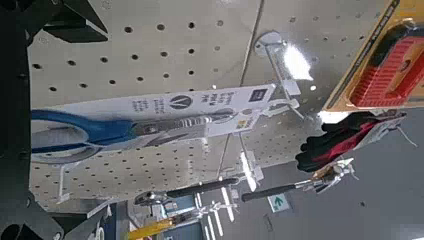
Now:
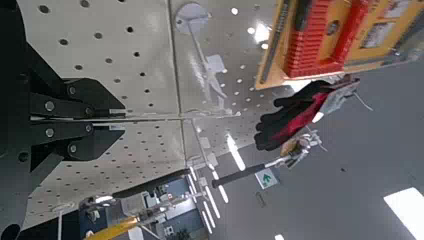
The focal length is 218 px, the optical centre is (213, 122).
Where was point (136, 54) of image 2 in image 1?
[215, 70]
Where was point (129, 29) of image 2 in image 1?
[216, 48]
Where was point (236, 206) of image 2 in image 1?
[241, 226]
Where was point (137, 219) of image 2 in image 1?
[170, 222]
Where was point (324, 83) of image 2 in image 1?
[370, 114]
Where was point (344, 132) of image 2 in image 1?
[367, 165]
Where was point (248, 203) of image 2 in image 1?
[255, 225]
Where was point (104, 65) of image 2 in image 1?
[186, 75]
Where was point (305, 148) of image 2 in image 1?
[338, 175]
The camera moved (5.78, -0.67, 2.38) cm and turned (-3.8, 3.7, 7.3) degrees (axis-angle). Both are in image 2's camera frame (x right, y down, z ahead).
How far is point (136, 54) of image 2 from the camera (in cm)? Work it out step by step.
In image 1: (215, 70)
Lens distortion: small
Without the rotation = (215, 70) rotated by (3.8, -3.7, -7.3) degrees = (193, 55)
Parallax in x = 193 − 136 = 57 px
Pixels from centre = 193 − 213 = -20 px
Depth = (focal length × move right − pixels from centre × move ahead) ÷ parallax = (218 × 5.78 − (-20) × 2.38) ÷ 57 = (1260.04 − (-47.6)) ÷ 57 = 1307.64 ÷ 57 = 22.9 cm
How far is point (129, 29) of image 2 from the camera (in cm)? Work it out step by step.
In image 1: (216, 48)
Lens distortion: small
Without the rotation = (216, 48) rotated by (3.8, -3.7, -7.3) degrees = (191, 32)
Parallax in x = 191 − 129 = 62 px
Pixels from centre = 191 − 213 = -22 px
Depth = (focal length × move right − pixels from centre × move ahead) ÷ parallax = (218 × 5.78 − (-22) × 2.38) ÷ 62 = (1260.04 − (-52.36)) ÷ 62 = 1312.4 ÷ 62 = 21.2 cm
